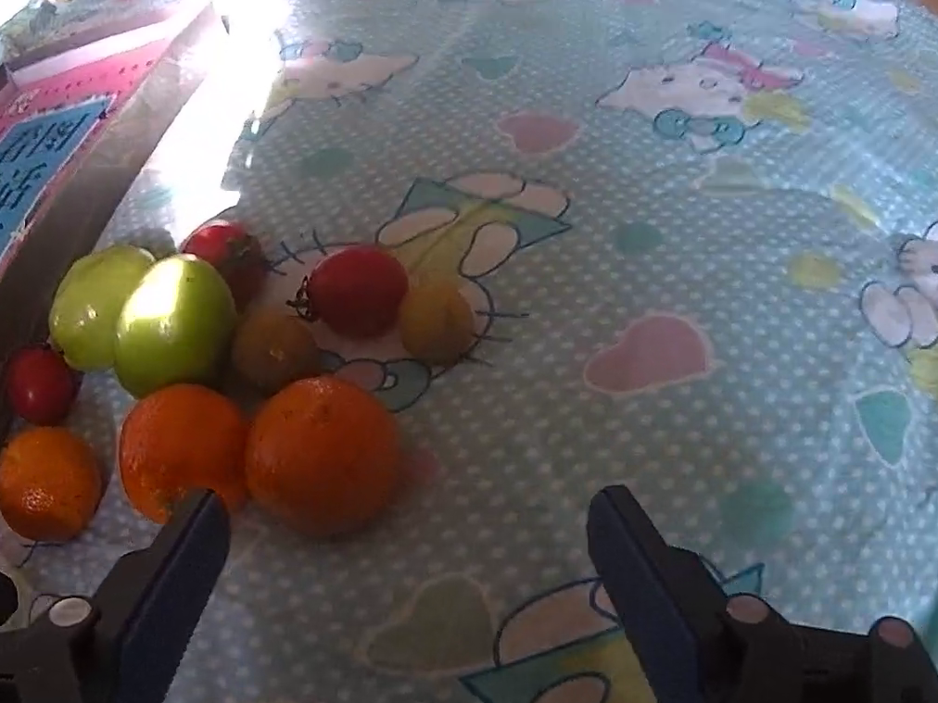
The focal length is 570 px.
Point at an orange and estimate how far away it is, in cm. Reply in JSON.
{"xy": [322, 445], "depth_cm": 13.5}
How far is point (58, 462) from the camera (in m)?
0.152
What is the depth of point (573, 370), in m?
0.160
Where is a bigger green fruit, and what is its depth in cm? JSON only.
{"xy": [177, 323], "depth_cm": 15.6}
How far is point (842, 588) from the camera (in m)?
0.107
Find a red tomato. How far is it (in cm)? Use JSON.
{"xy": [358, 285], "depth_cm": 17.8}
